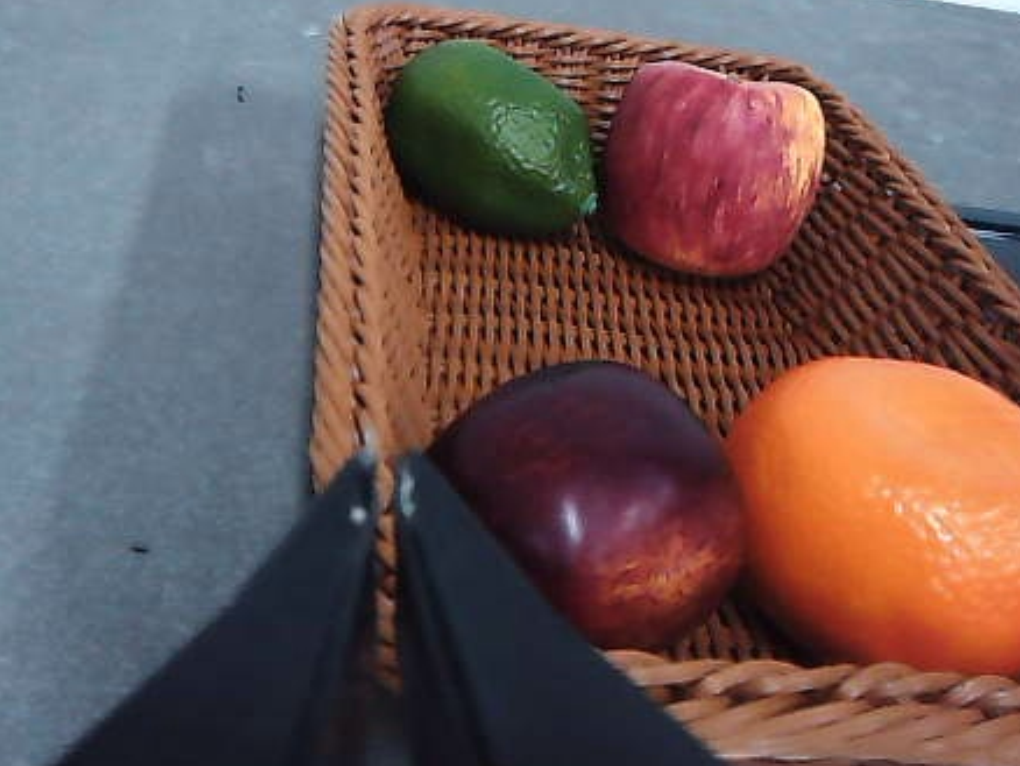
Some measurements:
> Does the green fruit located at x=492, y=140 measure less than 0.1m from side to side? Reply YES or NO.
YES
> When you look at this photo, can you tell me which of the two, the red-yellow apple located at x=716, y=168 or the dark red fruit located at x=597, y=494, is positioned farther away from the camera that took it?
red-yellow apple
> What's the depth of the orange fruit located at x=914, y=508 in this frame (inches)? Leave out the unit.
8.3
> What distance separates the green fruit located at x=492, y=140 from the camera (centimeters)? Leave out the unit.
34.9
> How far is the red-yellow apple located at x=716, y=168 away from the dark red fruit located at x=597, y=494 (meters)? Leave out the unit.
0.164
